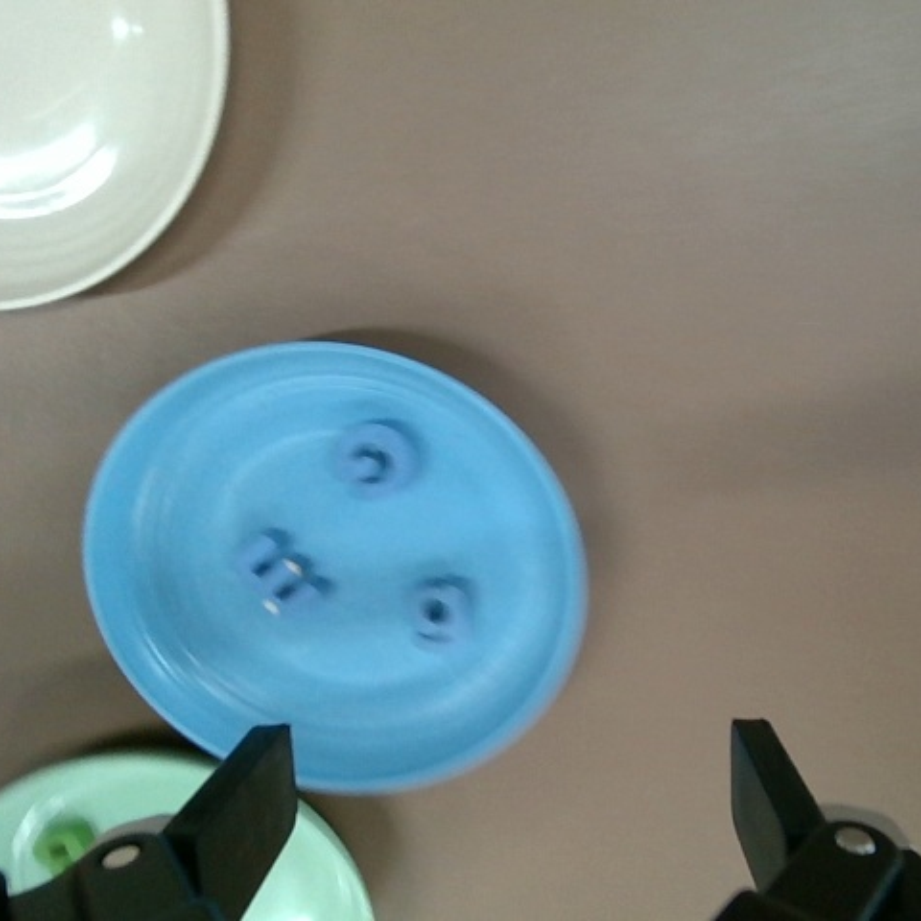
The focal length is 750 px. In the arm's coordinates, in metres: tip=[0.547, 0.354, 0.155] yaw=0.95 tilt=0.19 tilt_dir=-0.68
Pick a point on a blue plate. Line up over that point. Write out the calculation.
Blue plate: at (332, 547)
Where the gripper would land: (533, 506)
Gap right in the picture: about -0.086 m
Gap up in the picture: about -0.021 m
Picture right, in the arm's axes = (cos(yaw), sin(yaw)) = (cos(0.95), sin(0.95)) = (0.582, 0.813)
Picture up, in the arm's axes = (-sin(yaw), cos(yaw)) = (-0.813, 0.582)
Move = gap right * picture right + gap up * picture up = -0.086 * (0.582, 0.813) + (-0.021) * (-0.813, 0.582) = (-0.033, -0.082) m
Target = tip + move = (0.547, 0.354) + (-0.033, -0.082) = (0.514, 0.272) m
Length of the move = sqrt((-0.033)^2 + (-0.082)^2) = 0.088 m
Already lined up (within 0.02 m)? 0.088 >= 0.02, so no
